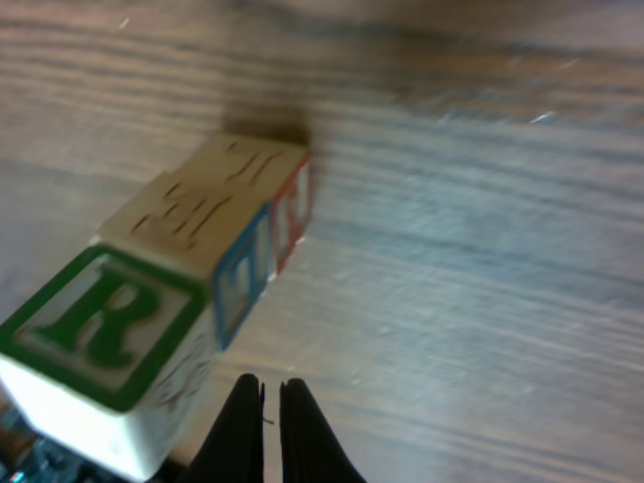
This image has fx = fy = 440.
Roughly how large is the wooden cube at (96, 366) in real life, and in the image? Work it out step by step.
Physical size ~ 3.9 cm
Endpoints: (56, 439), (153, 264)
Apparent size = sqrt((153 - 56)**2 + (439 - 264)**2) = 200 px
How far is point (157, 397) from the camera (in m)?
0.076
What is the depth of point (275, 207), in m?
0.112
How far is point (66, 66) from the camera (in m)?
0.147
